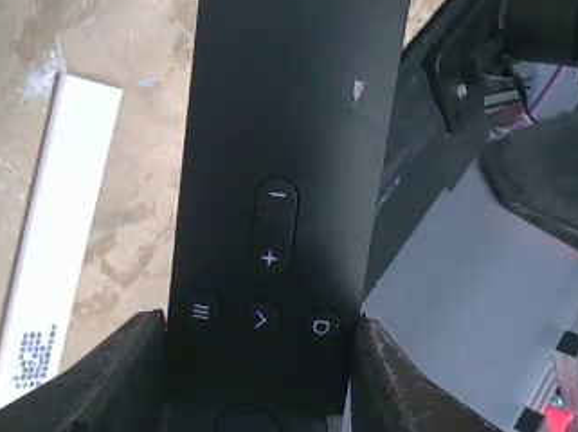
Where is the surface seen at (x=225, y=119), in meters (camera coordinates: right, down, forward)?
(-0.012, -0.018, 0.130)

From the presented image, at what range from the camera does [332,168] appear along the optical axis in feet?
0.430

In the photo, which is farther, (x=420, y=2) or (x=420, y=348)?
(x=420, y=348)

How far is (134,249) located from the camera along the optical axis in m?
0.316

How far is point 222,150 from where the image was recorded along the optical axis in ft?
0.431

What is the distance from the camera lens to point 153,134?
12.10 inches

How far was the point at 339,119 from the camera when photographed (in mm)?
129

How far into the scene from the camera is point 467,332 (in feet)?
2.010

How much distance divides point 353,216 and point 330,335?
0.079 ft

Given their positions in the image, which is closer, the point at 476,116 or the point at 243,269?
the point at 243,269

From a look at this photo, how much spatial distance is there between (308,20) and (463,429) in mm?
75

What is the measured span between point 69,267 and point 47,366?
42 millimetres

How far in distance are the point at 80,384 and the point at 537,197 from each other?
3.37 inches

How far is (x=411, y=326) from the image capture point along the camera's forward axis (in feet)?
1.735

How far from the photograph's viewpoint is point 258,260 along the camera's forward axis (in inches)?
5.32

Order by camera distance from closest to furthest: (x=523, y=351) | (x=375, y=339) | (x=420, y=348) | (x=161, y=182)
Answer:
(x=375, y=339)
(x=161, y=182)
(x=420, y=348)
(x=523, y=351)

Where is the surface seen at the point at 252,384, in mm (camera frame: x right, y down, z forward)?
(-7, 33, 140)

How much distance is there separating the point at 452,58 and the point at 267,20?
363 millimetres

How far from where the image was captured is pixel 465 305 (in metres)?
0.594

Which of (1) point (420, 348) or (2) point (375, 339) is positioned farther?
(1) point (420, 348)

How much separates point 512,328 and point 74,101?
0.549 meters

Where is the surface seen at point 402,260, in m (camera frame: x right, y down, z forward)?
(0.079, 0.031, 0.490)

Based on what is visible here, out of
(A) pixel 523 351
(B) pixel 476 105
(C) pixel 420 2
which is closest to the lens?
(C) pixel 420 2
